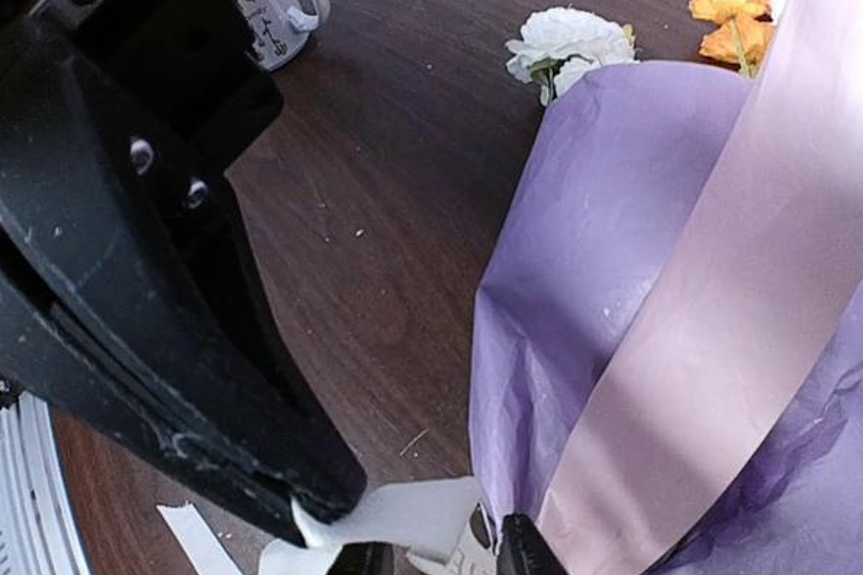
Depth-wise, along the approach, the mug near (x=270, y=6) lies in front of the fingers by 35.9 cm.
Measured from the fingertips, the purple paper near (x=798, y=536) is 11.5 cm away.
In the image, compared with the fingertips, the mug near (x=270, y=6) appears higher.
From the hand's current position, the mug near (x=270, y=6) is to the left.
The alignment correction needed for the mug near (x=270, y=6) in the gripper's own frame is 14.4 cm left and 15.0 cm up.
